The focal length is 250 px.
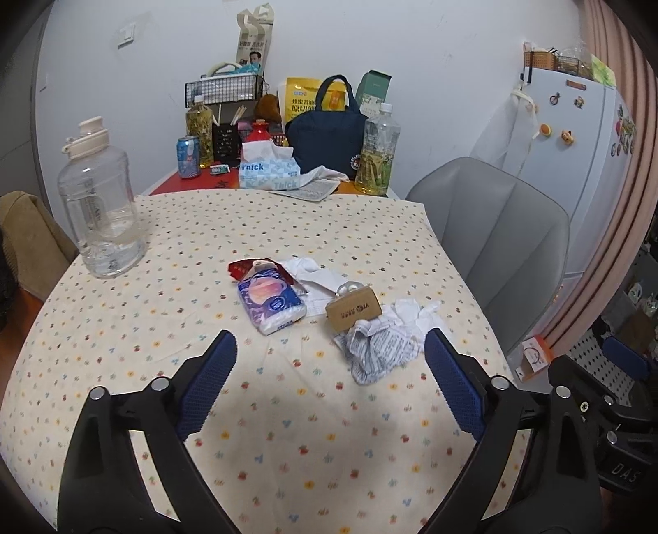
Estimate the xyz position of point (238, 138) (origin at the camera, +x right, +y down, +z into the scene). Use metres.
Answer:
(-0.299, -0.415, 0.728)

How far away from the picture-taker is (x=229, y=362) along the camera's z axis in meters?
0.100

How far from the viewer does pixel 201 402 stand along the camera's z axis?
0.233 feet

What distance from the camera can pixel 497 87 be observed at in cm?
75.8

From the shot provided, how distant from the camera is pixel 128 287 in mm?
269

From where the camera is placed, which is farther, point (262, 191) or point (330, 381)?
point (262, 191)

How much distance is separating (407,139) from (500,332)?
82.7cm

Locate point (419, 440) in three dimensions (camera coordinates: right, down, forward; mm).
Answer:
(81, 160, 175)

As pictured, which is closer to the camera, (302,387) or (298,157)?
(302,387)

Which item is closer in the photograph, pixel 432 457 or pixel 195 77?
pixel 432 457

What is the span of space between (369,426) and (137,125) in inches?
48.51

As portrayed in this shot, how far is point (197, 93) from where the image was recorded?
61.5 cm

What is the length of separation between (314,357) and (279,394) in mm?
54

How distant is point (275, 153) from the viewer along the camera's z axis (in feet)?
1.746

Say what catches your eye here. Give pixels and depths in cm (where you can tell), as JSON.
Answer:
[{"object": "small brown cardboard box", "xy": [354, 309], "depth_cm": 22.1}, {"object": "tissue box", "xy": [267, 171], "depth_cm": 52.3}, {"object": "red wrapper", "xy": [241, 269], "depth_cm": 28.5}, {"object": "crumpled printed paper", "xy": [376, 353], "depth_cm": 21.4}, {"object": "blue-pink tissue pack", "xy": [270, 303], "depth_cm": 26.3}, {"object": "large clear water jug", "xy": [98, 218]}]

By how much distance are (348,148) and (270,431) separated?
63.2 cm

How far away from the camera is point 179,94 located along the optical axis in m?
0.692

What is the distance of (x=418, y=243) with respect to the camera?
0.448 m
